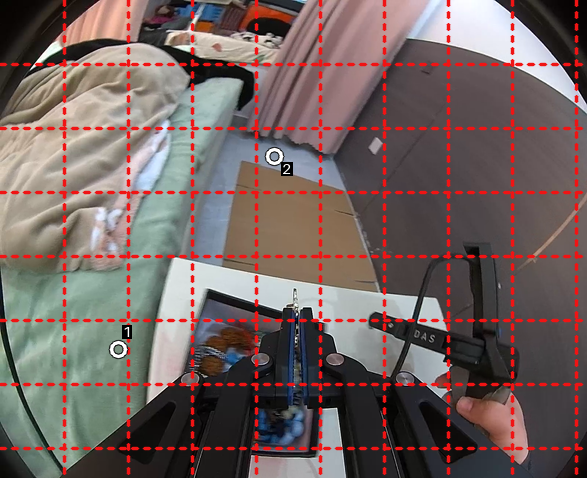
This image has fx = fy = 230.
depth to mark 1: 0.149 metres
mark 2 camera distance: 1.334 metres
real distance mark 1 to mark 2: 1.385 metres
